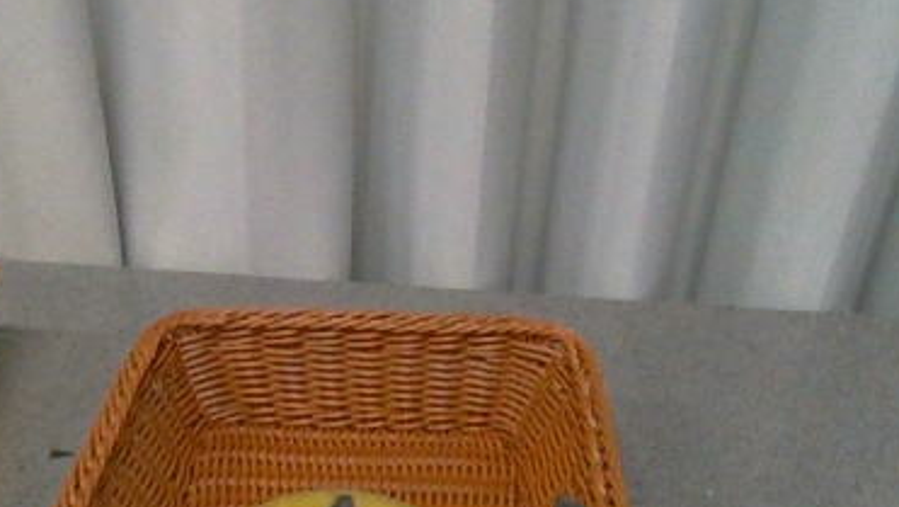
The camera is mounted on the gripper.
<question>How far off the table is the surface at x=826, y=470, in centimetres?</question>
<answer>It's 0.0cm up.</answer>
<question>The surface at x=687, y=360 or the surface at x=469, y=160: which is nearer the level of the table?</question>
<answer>It's the surface at x=687, y=360.</answer>
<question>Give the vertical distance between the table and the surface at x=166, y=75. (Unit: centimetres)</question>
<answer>Its height is 15.0cm.</answer>
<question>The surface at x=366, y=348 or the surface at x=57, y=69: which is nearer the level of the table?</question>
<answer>The surface at x=366, y=348 is lower.</answer>
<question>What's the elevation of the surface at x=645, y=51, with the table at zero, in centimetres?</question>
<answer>It's 17.7cm up.</answer>
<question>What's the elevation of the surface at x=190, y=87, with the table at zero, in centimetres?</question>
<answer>Its height is 14.4cm.</answer>
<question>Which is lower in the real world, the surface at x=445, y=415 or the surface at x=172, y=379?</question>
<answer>The surface at x=445, y=415 is lower.</answer>
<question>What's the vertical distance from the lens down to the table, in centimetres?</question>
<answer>The camera is at 34.7cm.</answer>
